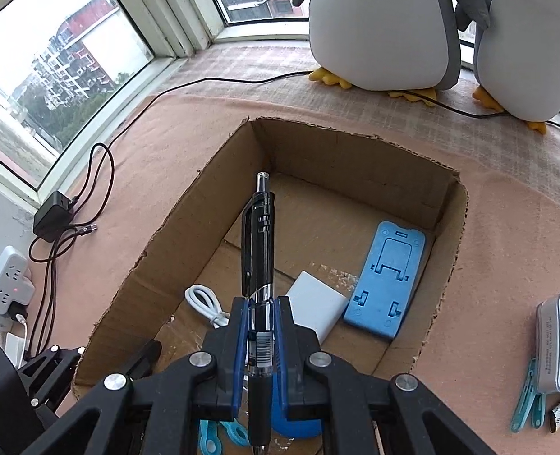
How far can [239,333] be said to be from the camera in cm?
9.2

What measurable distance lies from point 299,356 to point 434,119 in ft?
0.899

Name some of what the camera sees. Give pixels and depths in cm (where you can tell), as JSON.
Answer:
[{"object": "teal clip", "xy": [527, 397]}, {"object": "black pen", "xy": [257, 236]}, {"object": "blue stand", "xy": [389, 277], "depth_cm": 17.4}, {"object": "box", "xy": [348, 165], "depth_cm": 19.4}]

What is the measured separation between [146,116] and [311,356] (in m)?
0.441

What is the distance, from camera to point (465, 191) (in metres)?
0.132

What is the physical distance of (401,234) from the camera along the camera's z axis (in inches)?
7.33

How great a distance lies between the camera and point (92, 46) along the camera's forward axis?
1.113ft

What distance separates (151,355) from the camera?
182mm

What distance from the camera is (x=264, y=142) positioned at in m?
0.225

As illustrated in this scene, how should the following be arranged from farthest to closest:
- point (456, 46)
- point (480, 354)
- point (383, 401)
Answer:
point (456, 46) → point (480, 354) → point (383, 401)

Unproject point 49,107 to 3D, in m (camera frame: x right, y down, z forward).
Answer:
(-0.393, -0.215, 0.325)

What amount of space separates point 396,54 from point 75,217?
453 mm

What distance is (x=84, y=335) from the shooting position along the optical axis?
0.748ft

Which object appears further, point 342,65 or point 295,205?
point 342,65

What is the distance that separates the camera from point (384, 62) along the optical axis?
0.235m

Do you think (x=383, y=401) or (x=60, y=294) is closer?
(x=383, y=401)

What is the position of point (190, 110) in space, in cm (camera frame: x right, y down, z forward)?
(-12.3, -16.6, 35.4)

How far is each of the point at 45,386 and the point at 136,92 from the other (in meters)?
0.492
